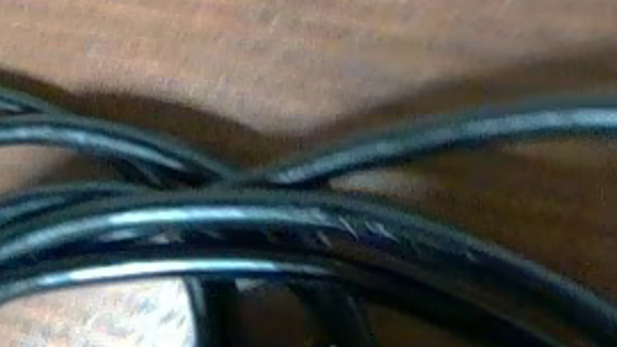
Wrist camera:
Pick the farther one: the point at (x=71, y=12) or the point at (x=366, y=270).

the point at (x=71, y=12)

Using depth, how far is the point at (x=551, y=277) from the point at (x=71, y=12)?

roughly 7.5 cm

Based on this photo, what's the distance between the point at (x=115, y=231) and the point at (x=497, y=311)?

roughly 4.5 cm

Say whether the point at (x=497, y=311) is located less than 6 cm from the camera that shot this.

no

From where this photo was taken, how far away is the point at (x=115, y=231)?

roughly 8.9 cm

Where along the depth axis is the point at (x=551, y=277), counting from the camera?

roughly 8.3 cm

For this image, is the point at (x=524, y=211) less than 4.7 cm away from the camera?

no

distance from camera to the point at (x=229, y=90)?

roughly 10.1 cm

